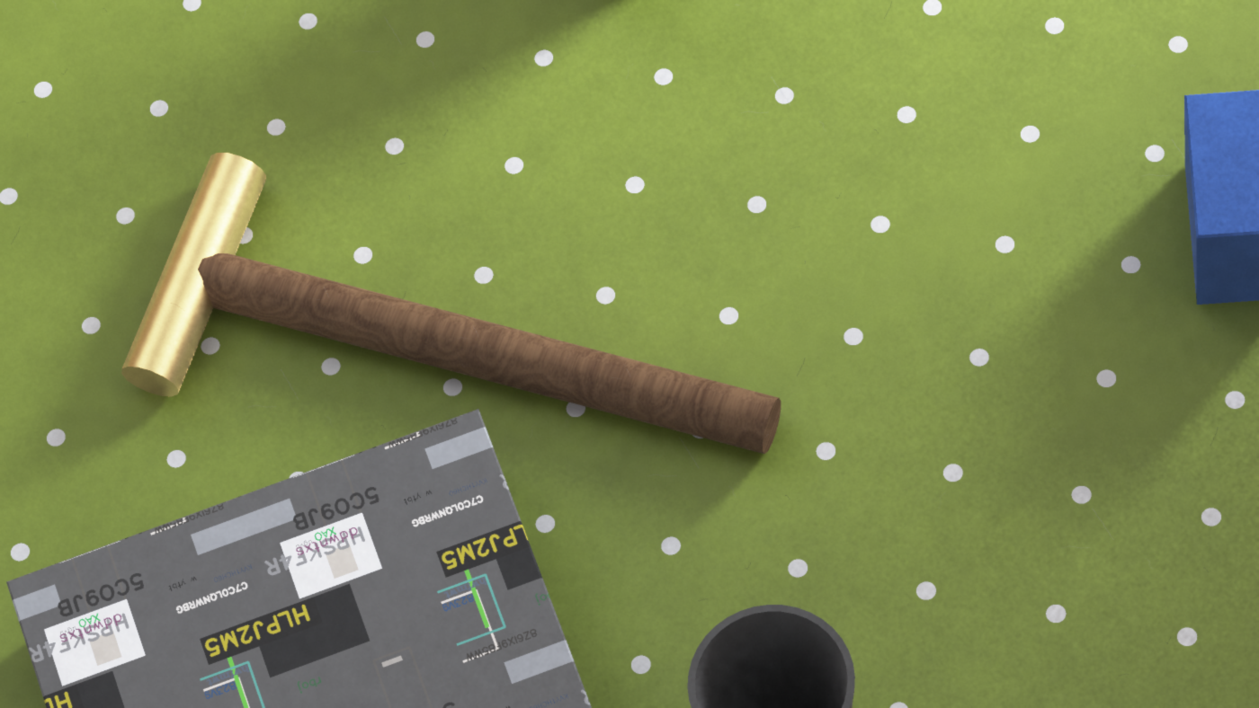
Depth of the point at 1039,510 from the viewer?

7 feet.

What is the distance between the camera and the hammer near 404,329?

7 feet.

What depth does the camera see the point at 1113,477 at?

7 feet.

Distance from camera to the point at 128,66: does it exceed 4 feet?

Yes.

Estimate how far from the lens the point at 683,431 is.

7 feet.

Where along the depth axis is the point at 575,689, counting from the camera?

6 feet.

What's the range from the camera to the point at 225,296?

7 feet.

